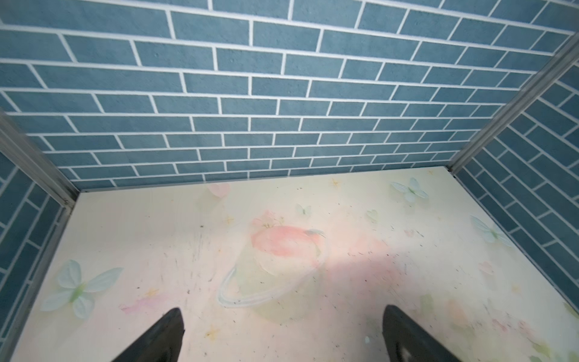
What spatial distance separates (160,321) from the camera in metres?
0.08

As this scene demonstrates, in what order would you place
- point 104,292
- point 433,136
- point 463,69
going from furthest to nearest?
1. point 433,136
2. point 463,69
3. point 104,292

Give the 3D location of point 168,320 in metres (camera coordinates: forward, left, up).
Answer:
(0.083, 0.047, -0.048)

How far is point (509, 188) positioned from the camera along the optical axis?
2.045 ft

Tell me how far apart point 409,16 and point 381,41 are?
51 millimetres

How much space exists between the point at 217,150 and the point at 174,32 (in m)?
0.23

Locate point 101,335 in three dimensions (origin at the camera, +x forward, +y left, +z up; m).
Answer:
(0.330, 0.296, -0.216)

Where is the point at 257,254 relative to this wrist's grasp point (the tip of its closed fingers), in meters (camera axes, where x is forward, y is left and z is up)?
(0.351, 0.055, -0.075)

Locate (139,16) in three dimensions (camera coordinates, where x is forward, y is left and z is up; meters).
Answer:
(0.297, 0.209, 0.243)

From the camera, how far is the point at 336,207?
55.4cm

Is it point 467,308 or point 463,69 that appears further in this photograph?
point 463,69

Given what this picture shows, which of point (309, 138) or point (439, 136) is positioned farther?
point (439, 136)

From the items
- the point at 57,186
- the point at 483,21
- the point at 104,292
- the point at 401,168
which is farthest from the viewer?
the point at 401,168

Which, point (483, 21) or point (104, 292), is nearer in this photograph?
point (104, 292)

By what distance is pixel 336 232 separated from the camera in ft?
1.66

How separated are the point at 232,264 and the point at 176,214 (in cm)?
17.8

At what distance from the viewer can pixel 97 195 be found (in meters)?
0.48

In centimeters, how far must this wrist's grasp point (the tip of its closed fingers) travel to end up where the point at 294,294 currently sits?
34.2

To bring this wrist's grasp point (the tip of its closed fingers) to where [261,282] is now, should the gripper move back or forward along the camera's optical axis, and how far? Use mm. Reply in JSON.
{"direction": "forward", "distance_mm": 317}

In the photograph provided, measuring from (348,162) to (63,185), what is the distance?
0.72 meters

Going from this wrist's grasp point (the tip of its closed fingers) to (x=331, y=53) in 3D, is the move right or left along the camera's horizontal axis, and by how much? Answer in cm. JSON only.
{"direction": "right", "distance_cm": 9.2}

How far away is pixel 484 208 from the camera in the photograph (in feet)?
2.25

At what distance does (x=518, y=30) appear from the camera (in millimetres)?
431

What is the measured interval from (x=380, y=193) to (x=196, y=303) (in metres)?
0.55

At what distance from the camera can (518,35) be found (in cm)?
43.9

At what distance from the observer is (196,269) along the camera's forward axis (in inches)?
16.14

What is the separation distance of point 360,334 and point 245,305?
222 millimetres
